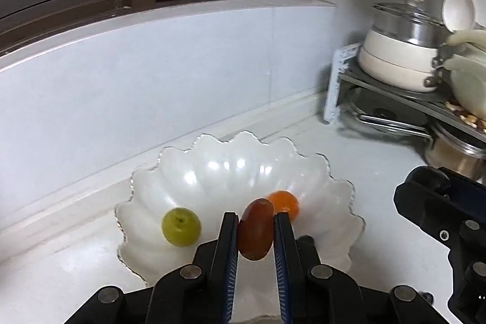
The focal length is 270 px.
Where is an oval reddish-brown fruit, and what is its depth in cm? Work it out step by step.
Pixel: (254, 234)
Edges: (254, 260), (256, 199)
Apparent size = sqrt((256 - 254)^2 + (260 - 199)^2) = 61 px
Real size: about 2.8 cm
Depth = focal length * real size / apparent size = 270 * 2.8 / 61 = 12.4 cm
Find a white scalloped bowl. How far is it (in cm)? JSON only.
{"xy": [213, 178], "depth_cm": 40.0}
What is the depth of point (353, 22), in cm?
57.0
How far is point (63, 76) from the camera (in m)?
0.25
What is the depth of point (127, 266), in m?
0.23
